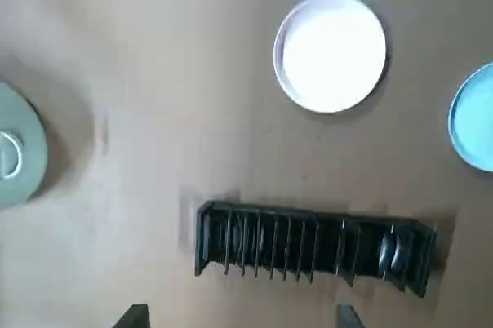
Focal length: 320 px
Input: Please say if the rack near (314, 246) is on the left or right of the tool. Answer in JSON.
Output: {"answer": "right"}
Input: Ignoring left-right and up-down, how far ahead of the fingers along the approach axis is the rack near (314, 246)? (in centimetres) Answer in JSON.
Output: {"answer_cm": 39.6}
